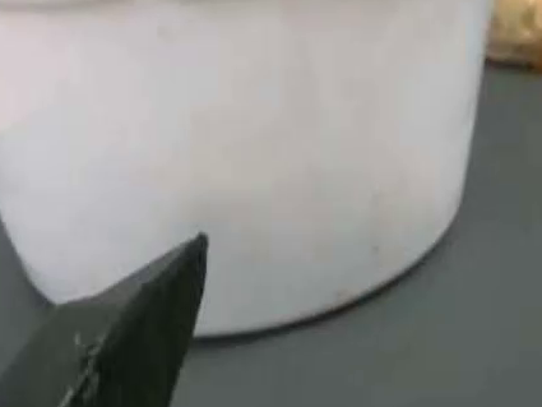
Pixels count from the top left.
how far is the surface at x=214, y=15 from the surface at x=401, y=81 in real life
0.054 m
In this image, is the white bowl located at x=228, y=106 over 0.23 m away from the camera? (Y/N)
N
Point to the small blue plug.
I don't see any small blue plug in this image.
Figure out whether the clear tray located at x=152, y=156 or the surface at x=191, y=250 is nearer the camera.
I can't see the clear tray here.
